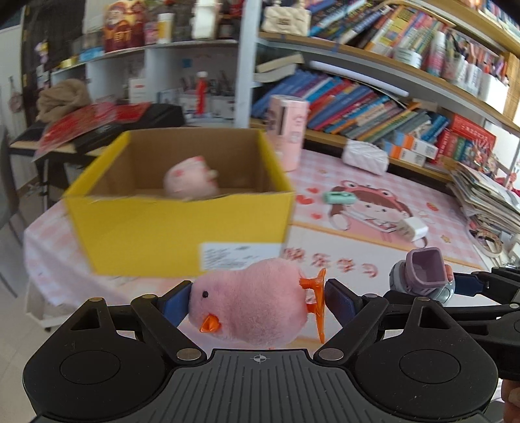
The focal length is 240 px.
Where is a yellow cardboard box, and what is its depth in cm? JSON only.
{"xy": [132, 231], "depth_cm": 22.1}
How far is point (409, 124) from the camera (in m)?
0.61
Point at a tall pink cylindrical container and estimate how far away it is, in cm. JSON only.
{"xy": [288, 112], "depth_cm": 44.7}
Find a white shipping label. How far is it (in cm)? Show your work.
Location: (217, 256)
Edge pixels: (201, 256), (279, 255)
Size in pixels = √((279 - 201)² + (256 - 255)²) = 78 px
Physical size ≈ 8.8 cm
Depth = focal length × physical size / size in pixels = 240 × 8.8 / 78 = 27.1 cm
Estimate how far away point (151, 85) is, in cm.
75.8
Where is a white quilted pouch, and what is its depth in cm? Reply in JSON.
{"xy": [361, 155], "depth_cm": 57.3}
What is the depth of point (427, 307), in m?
0.08
